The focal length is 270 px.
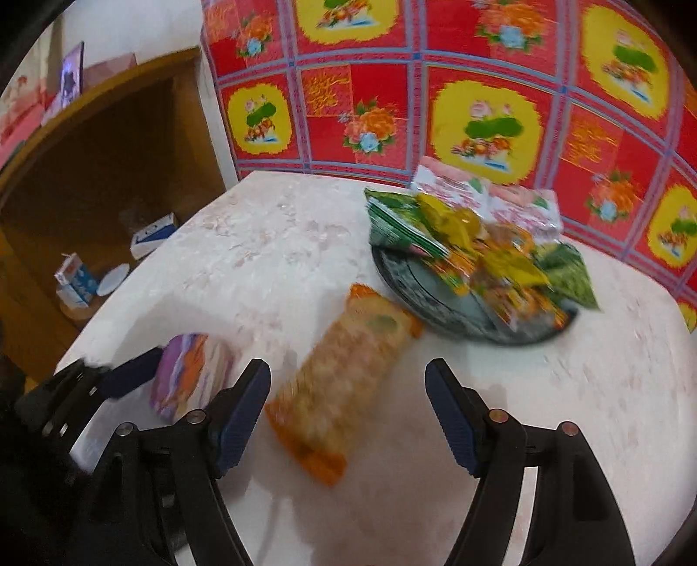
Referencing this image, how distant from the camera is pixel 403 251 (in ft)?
0.606

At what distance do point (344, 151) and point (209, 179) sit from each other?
0.874ft

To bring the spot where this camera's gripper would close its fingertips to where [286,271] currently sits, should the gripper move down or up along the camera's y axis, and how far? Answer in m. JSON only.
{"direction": "up", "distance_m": 0.053}

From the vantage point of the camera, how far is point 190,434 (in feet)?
0.198

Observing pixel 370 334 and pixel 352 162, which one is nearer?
pixel 370 334

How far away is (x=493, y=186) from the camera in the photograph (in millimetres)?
206

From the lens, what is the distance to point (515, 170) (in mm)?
220

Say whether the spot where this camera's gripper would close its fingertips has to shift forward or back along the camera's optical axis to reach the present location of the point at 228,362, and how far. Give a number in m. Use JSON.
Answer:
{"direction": "forward", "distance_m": 0.021}

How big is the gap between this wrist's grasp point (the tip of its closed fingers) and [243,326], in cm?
8.4

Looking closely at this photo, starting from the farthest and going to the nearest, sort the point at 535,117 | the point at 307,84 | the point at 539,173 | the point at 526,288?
the point at 307,84 > the point at 539,173 > the point at 535,117 > the point at 526,288

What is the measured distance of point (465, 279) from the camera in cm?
15.5

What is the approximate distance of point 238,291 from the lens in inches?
7.56

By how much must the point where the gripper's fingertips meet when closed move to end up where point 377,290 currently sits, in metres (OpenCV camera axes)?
(0.018, -0.037, 0.055)

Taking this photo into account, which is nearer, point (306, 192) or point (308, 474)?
point (308, 474)

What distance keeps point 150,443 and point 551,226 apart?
0.269 m

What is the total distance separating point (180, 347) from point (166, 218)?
504 mm

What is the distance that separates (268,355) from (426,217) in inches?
5.27

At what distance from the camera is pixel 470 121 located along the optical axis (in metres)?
0.207

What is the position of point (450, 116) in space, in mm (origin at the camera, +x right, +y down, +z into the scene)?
(102, -177, 214)

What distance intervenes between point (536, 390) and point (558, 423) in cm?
2.7

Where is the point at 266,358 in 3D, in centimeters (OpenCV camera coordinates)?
(-5.0, 4.1, 15.3)

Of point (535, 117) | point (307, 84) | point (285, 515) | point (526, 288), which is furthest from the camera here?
point (307, 84)

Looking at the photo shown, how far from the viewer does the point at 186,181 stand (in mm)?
405

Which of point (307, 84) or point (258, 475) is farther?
point (307, 84)

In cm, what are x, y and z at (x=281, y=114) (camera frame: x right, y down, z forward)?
(-8.9, -23.2, 28.7)

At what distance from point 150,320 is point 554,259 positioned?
30.9cm

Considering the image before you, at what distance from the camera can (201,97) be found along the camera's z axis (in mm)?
295
